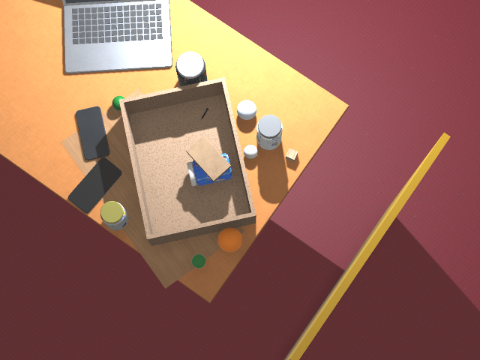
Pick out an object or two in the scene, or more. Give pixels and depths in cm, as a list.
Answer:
- box [208,158]: 263.2 cm

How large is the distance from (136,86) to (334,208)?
1079 mm

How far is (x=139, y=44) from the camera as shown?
2.800 m

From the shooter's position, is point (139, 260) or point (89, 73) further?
point (139, 260)

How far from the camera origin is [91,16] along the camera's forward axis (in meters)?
2.819

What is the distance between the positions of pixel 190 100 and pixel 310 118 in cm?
34.8

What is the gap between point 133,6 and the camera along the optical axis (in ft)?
9.267

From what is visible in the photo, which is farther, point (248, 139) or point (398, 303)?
point (398, 303)

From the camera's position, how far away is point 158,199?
8.885 ft

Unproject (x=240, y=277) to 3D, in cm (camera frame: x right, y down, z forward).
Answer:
(0.1, 35.5, 350.5)

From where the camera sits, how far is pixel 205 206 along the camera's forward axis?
2.702 metres

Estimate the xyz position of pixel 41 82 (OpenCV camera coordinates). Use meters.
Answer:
(-0.578, -0.285, 2.791)

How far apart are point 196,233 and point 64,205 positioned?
106.7 centimetres

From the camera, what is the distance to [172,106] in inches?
108.92

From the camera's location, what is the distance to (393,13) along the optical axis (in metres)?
3.721

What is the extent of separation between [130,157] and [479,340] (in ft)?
5.129

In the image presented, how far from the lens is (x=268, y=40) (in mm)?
3702
